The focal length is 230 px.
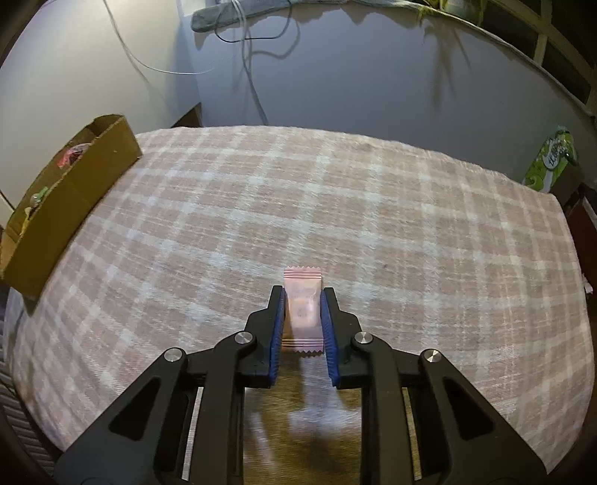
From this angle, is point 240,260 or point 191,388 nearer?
point 191,388

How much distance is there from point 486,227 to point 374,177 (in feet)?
0.372

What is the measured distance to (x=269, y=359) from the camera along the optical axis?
0.229 ft

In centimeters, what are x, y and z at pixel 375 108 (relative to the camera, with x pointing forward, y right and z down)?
(52.6, 20.3, -34.1)

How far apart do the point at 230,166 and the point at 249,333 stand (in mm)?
167

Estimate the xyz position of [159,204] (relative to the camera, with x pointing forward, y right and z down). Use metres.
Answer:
(0.182, -0.129, -0.028)

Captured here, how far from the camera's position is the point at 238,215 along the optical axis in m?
0.169

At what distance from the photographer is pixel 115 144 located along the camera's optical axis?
18.9 cm

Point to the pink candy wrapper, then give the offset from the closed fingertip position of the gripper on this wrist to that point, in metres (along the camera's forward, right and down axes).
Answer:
(303, 310), offset (-0.008, 0.001, 0.005)

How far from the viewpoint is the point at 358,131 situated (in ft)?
1.961

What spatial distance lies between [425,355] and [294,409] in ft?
0.248

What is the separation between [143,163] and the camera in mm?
222

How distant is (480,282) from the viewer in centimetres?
12.7

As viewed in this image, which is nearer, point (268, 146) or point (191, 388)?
point (191, 388)

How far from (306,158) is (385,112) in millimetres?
473

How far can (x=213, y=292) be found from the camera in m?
0.136

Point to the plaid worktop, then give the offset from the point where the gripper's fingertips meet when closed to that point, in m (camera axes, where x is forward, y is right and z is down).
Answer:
(336,209), offset (0.039, 0.026, -0.055)

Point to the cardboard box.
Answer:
[75, 202]

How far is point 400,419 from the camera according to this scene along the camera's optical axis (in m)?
0.041

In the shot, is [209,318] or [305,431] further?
[209,318]
